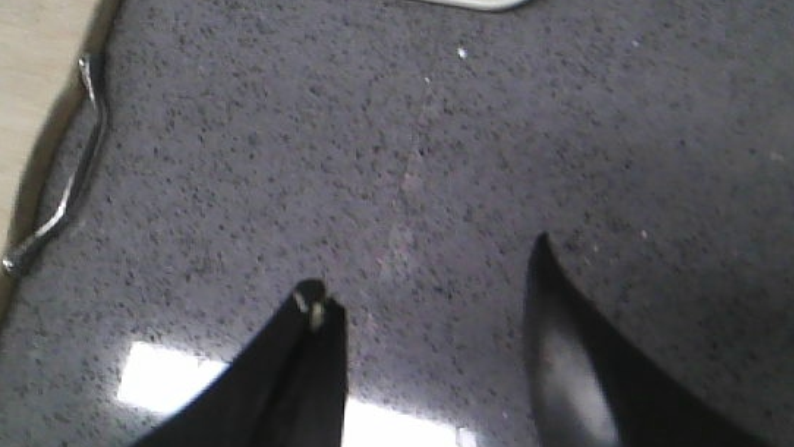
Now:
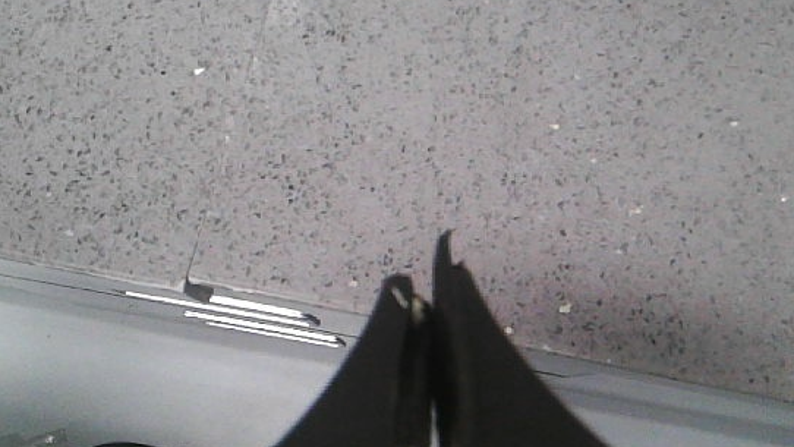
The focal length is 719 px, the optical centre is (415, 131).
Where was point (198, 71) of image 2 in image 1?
hidden
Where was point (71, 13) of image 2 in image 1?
[210, 268]
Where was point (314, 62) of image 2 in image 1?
[424, 325]
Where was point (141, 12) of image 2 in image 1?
[270, 269]
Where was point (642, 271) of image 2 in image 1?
out of view
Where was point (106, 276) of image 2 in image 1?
out of view
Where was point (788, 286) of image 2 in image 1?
out of view
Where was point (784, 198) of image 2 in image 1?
out of view
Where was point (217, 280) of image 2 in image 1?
out of view
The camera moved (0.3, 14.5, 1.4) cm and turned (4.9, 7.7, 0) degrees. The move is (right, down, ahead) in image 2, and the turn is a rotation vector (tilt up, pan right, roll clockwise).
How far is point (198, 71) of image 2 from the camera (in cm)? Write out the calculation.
In image 1: hidden, so can't triangulate
Depth by eye ≈ 30.0 cm
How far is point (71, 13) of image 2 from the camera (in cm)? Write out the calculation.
In image 1: (210, 268)
Lens distortion: small
Corrected for the turn = (210, 268) rotated by (-4.9, -7.7, 0) degrees = (95, 342)
Shift in y = 342 - 13 = 329 px
Pixels from centre = 342 - 131 = 211 px
Depth = (focal length · move down - pixels from centre · move ahead) / shift = (719 · 14.5 - 211 · 1.4) / 329 = (10425.5 - 295.4) / 329 = 10130.1 / 329 = 30.8 cm
